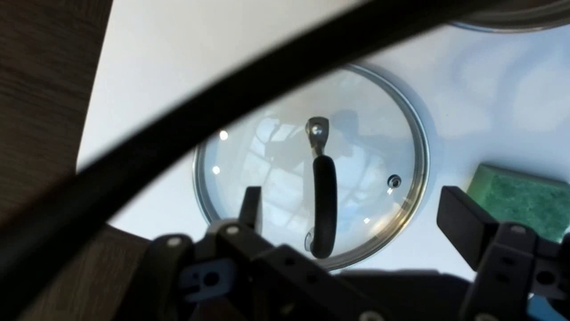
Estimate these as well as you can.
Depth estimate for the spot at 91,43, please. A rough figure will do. 817 mm
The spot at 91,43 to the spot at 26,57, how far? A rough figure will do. 167 mm
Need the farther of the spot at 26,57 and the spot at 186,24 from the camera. the spot at 26,57
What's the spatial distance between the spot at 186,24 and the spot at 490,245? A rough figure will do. 204 mm
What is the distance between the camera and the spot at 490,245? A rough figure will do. 99 mm
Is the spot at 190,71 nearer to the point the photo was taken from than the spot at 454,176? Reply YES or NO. YES
